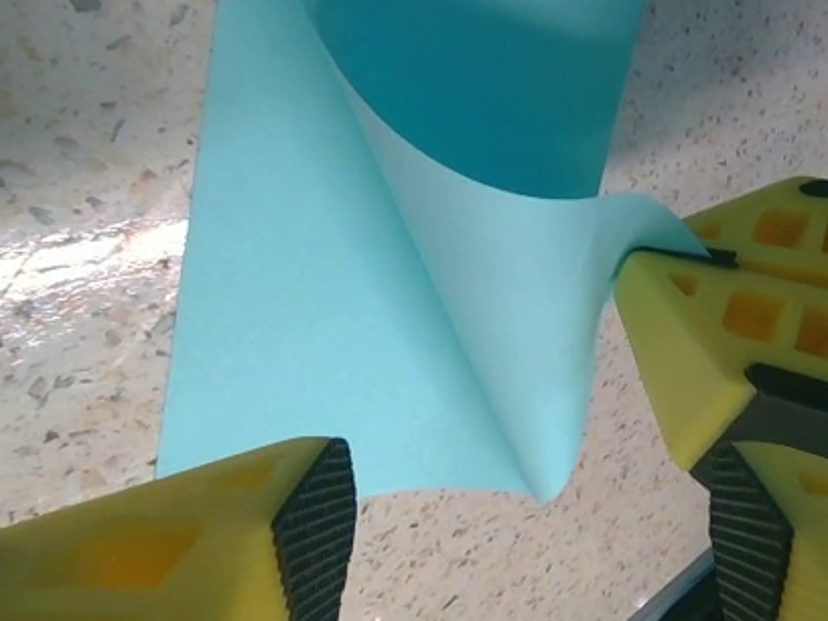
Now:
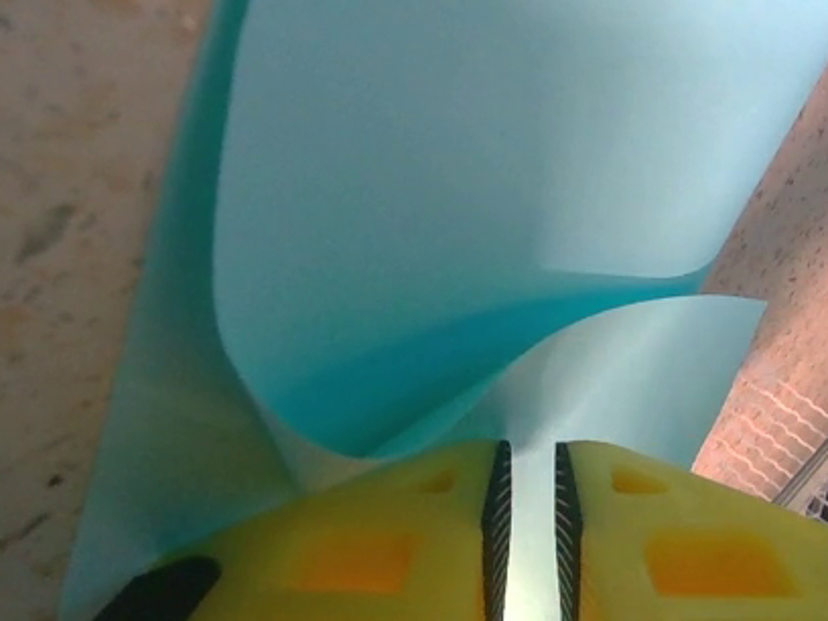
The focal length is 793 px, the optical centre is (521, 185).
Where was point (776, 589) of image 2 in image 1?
on the gripper
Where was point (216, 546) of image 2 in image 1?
on the gripper
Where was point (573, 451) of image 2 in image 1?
on the gripper
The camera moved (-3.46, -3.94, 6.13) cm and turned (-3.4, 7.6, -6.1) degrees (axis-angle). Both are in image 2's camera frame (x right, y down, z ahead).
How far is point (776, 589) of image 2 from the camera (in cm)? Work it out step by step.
In image 1: it moves with the camera, so can't triangulate
Estimated depth ≈ 6.2 cm
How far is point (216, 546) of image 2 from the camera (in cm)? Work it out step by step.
In image 1: it moves with the camera, so can't triangulate
Estimated depth ≈ 6.5 cm
